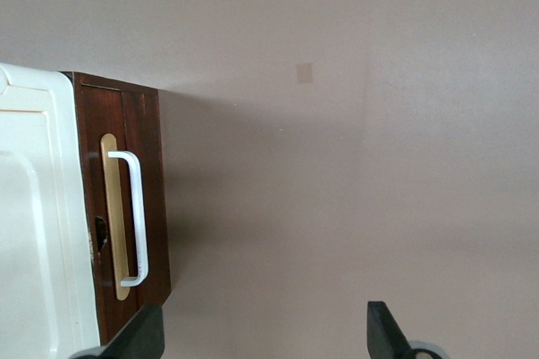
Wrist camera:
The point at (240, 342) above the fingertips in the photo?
no

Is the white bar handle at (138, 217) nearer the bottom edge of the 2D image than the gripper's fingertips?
no

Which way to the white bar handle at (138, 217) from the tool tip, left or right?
left

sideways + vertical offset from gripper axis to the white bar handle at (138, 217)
left by 17.0 cm, down by 3.5 cm

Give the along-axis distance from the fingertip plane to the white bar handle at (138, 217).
roughly 25.6 cm

